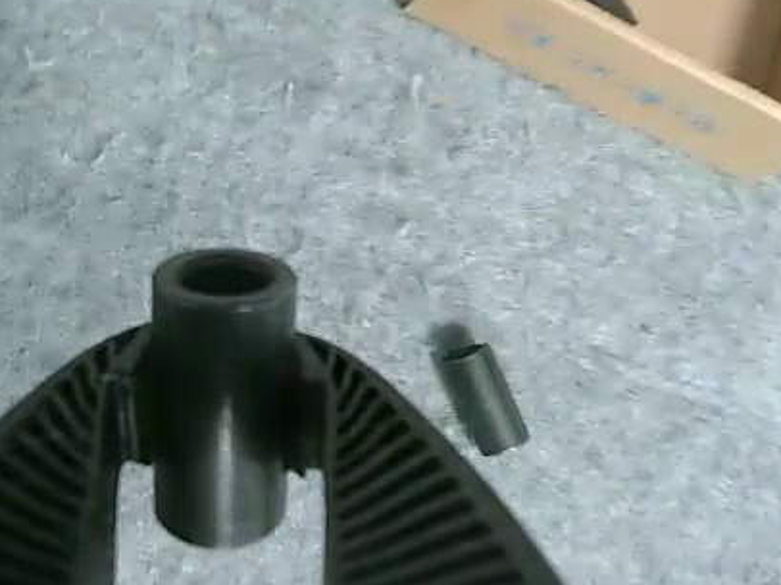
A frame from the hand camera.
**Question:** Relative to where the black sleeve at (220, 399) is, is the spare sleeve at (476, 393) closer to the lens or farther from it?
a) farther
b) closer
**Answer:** a

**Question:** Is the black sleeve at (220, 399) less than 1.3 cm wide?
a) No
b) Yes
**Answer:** a

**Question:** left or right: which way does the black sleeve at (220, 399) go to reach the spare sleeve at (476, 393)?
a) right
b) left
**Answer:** a

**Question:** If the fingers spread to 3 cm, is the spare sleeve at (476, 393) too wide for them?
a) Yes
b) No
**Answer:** b

